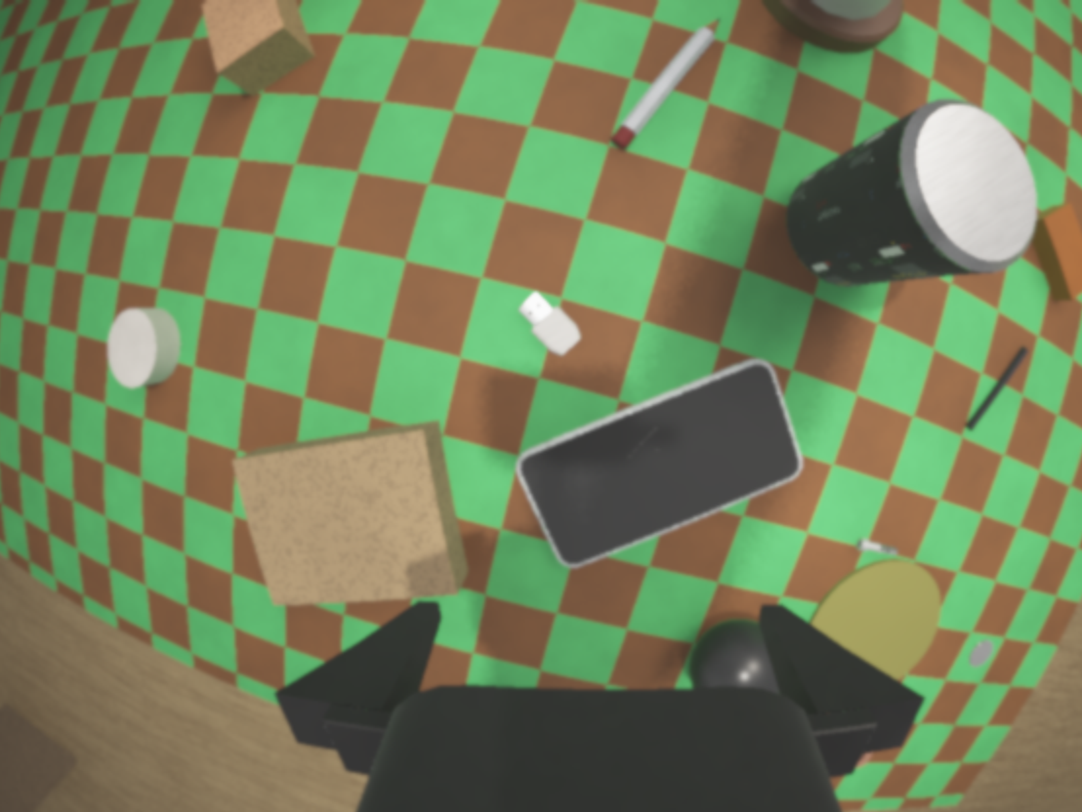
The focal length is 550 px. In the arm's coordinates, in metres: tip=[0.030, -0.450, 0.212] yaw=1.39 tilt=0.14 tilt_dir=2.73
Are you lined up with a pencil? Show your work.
Pencil: pixel (663, 84)
Spot straight below the gripper: (592, 488)
Gap right in the picture ≈ 0.032 m
Gap up in the picture ≈ 0.211 m
Picture right, in the arm's axes = (cos(yaw), sin(yaw)) = (cos(1.39), sin(1.39)) = (0.180, 0.984)
Picture up, in the arm's axes = (-sin(yaw), cos(yaw)) = (-0.984, 0.180)
Move = gap right * picture right + gap up * picture up = 0.032 * (0.180, 0.984) + 0.211 * (-0.984, 0.180) = (-0.202, 0.069) m
Goal = tip + move = (0.030, -0.450) + (-0.202, 0.069) = (-0.172, -0.381) m
Distance to move = sqrt((-0.202)^2 + 0.069^2) = 0.213 m
Lined up (within 0.02 m)? 0.213 >= 0.02, so no
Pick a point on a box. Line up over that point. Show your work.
Box: pixel (354, 516)
Spot straight below the gripper: (592, 488)
Gap right in the picture ≈ -0.120 m
Gap up in the picture ≈ -0.009 m
Picture right, in the arm's axes = (cos(yaw), sin(yaw)) = (cos(1.39), sin(1.39)) = (0.180, 0.984)
Picture up, in the arm's axes = (-sin(yaw), cos(yaw)) = (-0.984, 0.180)
Move = gap right * picture right + gap up * picture up = -0.120 * (0.180, 0.984) + (-0.009) * (-0.984, 0.180) = (-0.013, -0.120) m
Goal = tip + move = (0.030, -0.450) + (-0.013, -0.120) = (0.017, -0.570) m
Distance to move = sqrt((-0.013)^2 + (-0.120)^2) = 0.121 m
Lined up already (within 0.02 m)? 0.121 >= 0.02, so no
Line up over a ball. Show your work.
Ball: pixel (731, 656)
Spot straight below the gripper: (592, 488)
Gap right in the picture ≈ 0.071 m
Gap up in the picture ≈ -0.079 m
Picture right, in the arm's axes = (cos(yaw), sin(yaw)) = (cos(1.39), sin(1.39)) = (0.180, 0.984)
Picture up, in the arm's axes = (-sin(yaw), cos(yaw)) = (-0.984, 0.180)
Move = gap right * picture right + gap up * picture up = 0.071 * (0.180, 0.984) + (-0.079) * (-0.984, 0.180) = (0.091, 0.056) m
Goal = tip + move = (0.030, -0.450) + (0.091, 0.056) = (0.121, -0.394) m
Distance to move = sqrt(0.091^2 + 0.056^2) = 0.107 m
Lined up already (within 0.02 m)? 0.107 >= 0.02, so no
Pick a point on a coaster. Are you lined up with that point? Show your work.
Coaster: pixel (883, 613)
Spot straight below the gripper: (592, 488)
Gap right in the picture ≈ 0.186 m
Gap up in the picture ≈ -0.086 m
Picture right, in the arm's axes = (cos(yaw), sin(yaw)) = (cos(1.39), sin(1.39)) = (0.180, 0.984)
Picture up, in the arm's axes = (-sin(yaw), cos(yaw)) = (-0.984, 0.180)
Move = gap right * picture right + gap up * picture up = 0.186 * (0.180, 0.984) + (-0.086) * (-0.984, 0.180) = (0.118, 0.168) m
Goal = tip + move = (0.030, -0.450) + (0.118, 0.168) = (0.148, -0.282) m
Distance to move = sqrt(0.118^2 + 0.168^2) = 0.205 m
Lined up (within 0.02 m)? 0.205 >= 0.02, so no
